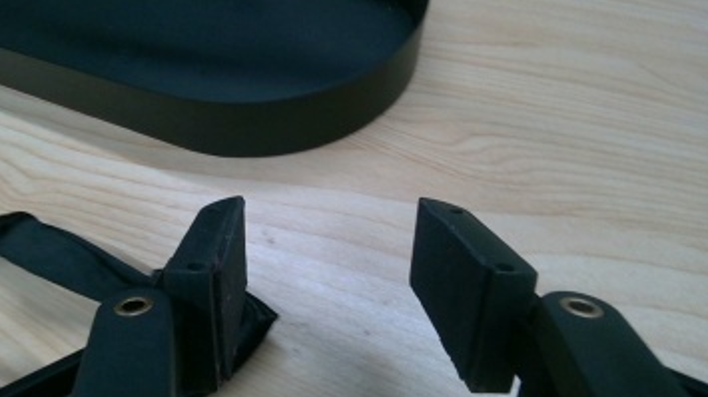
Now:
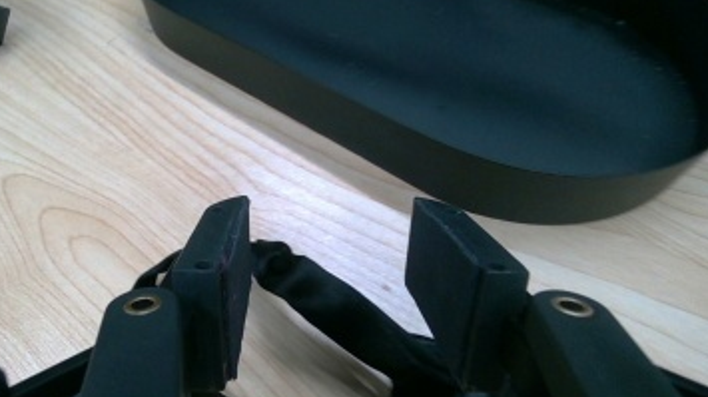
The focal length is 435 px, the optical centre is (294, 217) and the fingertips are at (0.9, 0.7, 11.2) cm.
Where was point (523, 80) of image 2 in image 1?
[278, 37]
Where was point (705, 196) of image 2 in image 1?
[421, 105]
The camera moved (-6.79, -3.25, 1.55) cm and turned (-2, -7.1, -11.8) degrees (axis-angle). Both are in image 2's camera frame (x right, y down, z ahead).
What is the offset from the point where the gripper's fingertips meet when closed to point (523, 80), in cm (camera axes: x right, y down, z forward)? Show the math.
Match in image 1: (278, 37)
Lens distortion: small
Without the rotation = (278, 37) rotated by (2, 7.1, 11.8) degrees = (372, 24)
Shift in x = 372 - 523 = -151 px
Pixels from centre = 372 - 294 = 78 px
Depth = (focal length * move right - pixels from centre * move ahead) / shift = (435 * (-6.79) - 78 * 1.55) / (-151) = (-2953.65 - 120.9) / (-151) = -3074.55 / (-151) = 20.4 cm
Right of the camera = (x - centre x) * depth / focal length = (523 - 294) * 20.4 / 435 = 10.7 cm
Down from the camera = (y - centre y) * depth / focal length = (80 - 217) * 20.4 / 435 = -6.4 cm
Offset = (right, down, depth) - fingertips = (10.7, -6.4, 20.4) - (0.9, 0.7, 11.2) = (9.8, -7.1, 9.2) cm
If I closed now, would that point be between the fingertips? no
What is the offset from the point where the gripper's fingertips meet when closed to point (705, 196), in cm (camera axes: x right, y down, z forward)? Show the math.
Match in image 1: (421, 105)
Lens distortion: small
Without the rotation = (421, 105) rotated by (2, 7.1, 11.8) degrees = (507, 119)
Shift in x = 507 - 705 = -198 px
Pixels from centre = 507 - 294 = 213 px
Depth = (focal length * move right - pixels from centre * move ahead) / shift = (435 * (-6.79) - 213 * 1.55) / (-198) = (-2953.65 - 330.15) / (-198) = -3283.8 / (-198) = 16.6 cm
Right of the camera = (x - centre x) * depth / focal length = (705 - 294) * 16.6 / 435 = 15.7 cm
Down from the camera = (y - centre y) * depth / focal length = (196 - 217) * 16.6 / 435 = -0.8 cm
Offset = (right, down, depth) - fingertips = (15.7, -0.8, 16.6) - (0.9, 0.7, 11.2) = (14.8, -1.5, 5.4) cm
If I closed now, would that point be between the fingertips? no
